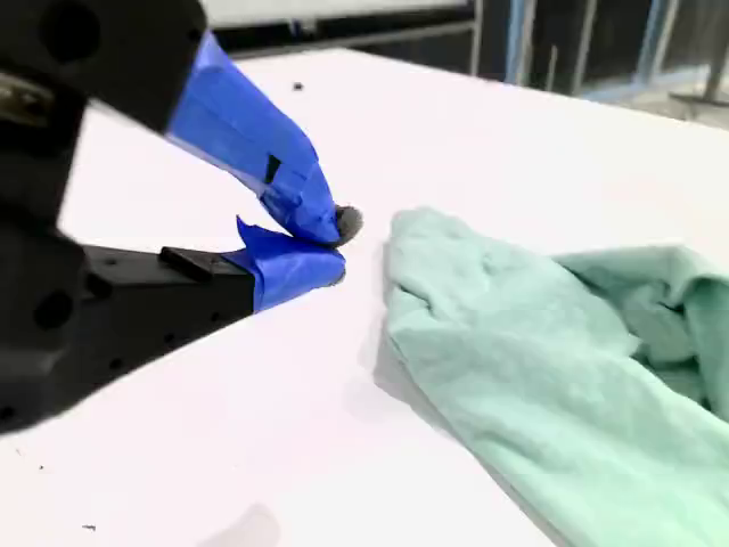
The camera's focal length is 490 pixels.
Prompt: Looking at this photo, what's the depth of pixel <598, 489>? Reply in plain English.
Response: About 6.3 inches from the camera.

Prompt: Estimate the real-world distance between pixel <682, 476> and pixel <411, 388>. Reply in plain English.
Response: Around 3.8 inches.

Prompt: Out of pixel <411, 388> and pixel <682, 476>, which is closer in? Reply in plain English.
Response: Pixel <682, 476> is nearer.

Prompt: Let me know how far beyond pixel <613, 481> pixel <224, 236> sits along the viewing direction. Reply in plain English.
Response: Approximately 7.6 inches.

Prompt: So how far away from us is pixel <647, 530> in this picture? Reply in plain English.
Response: Approximately 5.8 inches.

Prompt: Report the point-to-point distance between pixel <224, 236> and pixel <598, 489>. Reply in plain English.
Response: They're about 11.3 inches apart.

